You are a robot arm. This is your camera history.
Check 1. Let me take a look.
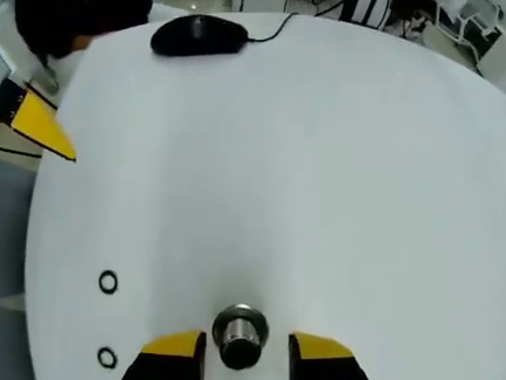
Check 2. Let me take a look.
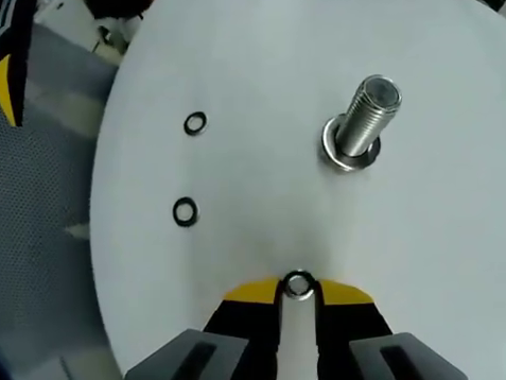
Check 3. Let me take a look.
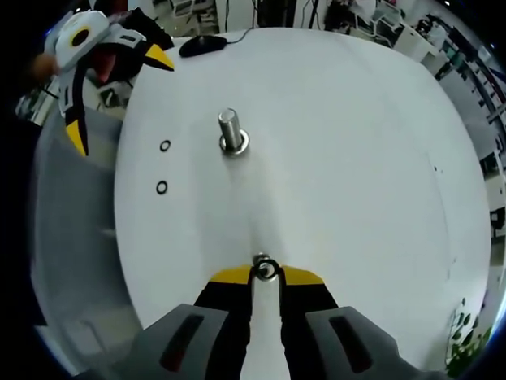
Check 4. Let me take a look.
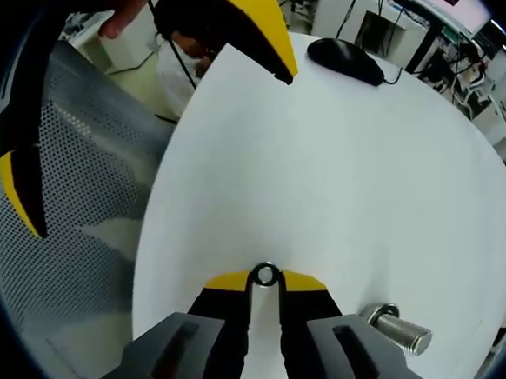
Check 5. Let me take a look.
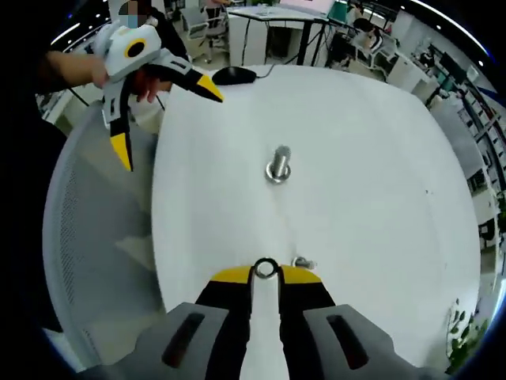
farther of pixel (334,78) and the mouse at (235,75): Pixel (334,78).
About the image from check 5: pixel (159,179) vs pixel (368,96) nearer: Pixel (159,179).
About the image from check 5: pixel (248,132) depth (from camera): 29 cm.
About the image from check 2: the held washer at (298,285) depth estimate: 12 cm.
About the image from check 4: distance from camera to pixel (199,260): 13 cm.
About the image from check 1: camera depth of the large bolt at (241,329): 10 cm.
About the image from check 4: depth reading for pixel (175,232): 13 cm.
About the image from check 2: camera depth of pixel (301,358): 11 cm.
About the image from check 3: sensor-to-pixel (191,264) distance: 18 cm.
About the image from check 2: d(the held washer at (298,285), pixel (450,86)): 22 cm.
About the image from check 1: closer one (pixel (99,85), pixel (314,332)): Pixel (314,332).
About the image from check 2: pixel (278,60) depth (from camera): 16 cm.
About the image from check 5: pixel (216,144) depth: 28 cm.
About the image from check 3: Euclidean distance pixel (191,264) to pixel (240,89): 26 cm.
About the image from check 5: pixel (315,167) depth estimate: 27 cm.
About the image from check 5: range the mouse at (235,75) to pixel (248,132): 19 cm.
